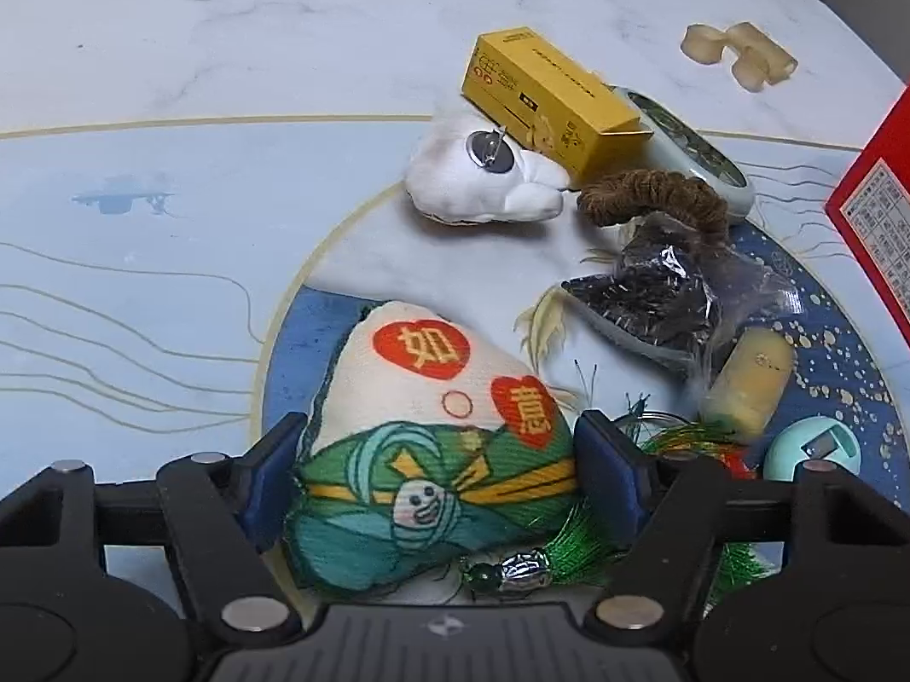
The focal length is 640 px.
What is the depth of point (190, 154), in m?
0.23
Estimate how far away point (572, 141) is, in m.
0.24
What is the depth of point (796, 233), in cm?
27.8
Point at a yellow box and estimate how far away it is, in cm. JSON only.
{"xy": [552, 106], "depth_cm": 24.6}
